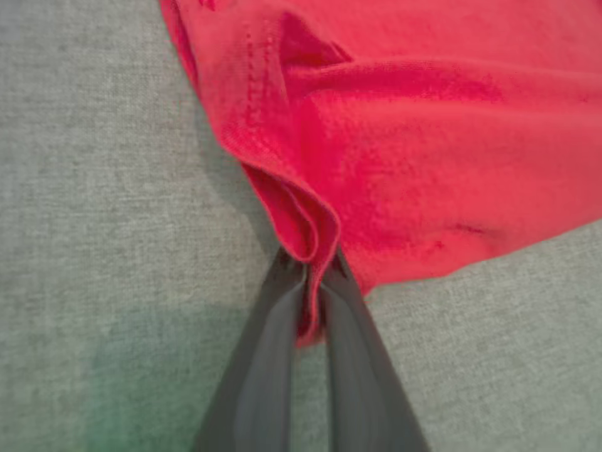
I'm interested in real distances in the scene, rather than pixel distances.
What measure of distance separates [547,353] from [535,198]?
0.194ft

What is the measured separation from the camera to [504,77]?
5.16 inches

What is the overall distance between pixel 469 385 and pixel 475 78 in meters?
0.118

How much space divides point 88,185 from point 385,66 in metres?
0.105

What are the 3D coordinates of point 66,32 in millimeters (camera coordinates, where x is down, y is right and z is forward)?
(-60, -73, 90)

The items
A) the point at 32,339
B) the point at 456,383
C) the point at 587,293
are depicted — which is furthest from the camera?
the point at 587,293

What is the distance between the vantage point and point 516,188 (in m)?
0.120

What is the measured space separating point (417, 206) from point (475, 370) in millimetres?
56

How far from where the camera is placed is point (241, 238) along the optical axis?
0.088 metres

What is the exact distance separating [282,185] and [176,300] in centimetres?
4.4

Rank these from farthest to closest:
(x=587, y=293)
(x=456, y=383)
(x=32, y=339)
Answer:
1. (x=587, y=293)
2. (x=456, y=383)
3. (x=32, y=339)

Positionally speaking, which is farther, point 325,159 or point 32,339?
point 325,159

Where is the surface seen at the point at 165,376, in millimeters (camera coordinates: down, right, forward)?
(38, -34, 77)

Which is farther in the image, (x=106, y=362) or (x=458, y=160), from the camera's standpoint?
(x=458, y=160)

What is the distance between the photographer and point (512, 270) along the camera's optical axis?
0.111 m

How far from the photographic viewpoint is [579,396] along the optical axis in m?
0.109

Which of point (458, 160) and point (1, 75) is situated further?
point (458, 160)

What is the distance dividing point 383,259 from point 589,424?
0.334 ft

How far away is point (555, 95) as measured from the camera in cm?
13.8

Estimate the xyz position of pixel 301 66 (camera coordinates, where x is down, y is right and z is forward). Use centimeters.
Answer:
(-5.6, 0.0, 10.5)

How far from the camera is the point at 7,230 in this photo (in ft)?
0.242

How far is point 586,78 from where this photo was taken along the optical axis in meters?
0.144

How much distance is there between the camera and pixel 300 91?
105 millimetres
